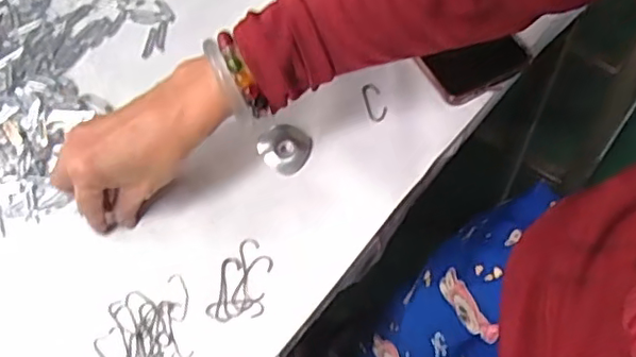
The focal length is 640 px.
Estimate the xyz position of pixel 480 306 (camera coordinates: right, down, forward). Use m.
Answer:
(0.127, 0.101, 0.501)

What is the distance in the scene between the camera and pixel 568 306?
0.385 metres

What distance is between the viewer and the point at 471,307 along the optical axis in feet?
1.669

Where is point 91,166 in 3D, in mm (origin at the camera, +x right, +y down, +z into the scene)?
(-141, -8, 397)

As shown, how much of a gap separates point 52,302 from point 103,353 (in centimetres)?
5.8

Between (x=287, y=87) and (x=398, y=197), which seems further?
(x=398, y=197)

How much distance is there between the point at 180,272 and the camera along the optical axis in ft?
1.497

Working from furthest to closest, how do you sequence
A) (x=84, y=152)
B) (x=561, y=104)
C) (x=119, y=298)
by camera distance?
(x=561, y=104)
(x=119, y=298)
(x=84, y=152)

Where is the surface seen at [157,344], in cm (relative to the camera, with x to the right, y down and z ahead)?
(-10.9, 11.3, 43.3)

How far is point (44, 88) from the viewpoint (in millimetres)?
528

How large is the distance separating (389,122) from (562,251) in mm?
159

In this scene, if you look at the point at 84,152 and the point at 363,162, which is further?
the point at 363,162

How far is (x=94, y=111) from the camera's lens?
0.524 meters

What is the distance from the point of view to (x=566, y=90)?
109.3 cm

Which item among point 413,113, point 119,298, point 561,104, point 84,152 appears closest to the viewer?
point 84,152

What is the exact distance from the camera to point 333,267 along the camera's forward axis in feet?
1.468

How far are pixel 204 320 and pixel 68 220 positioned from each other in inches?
5.29

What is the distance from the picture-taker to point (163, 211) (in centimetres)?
48.0

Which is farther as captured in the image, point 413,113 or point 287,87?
point 413,113

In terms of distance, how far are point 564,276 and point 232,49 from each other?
0.250 m

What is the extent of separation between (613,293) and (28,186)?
416 mm

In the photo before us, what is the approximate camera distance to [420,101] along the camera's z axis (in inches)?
19.63

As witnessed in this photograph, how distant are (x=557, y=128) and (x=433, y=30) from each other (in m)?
0.808
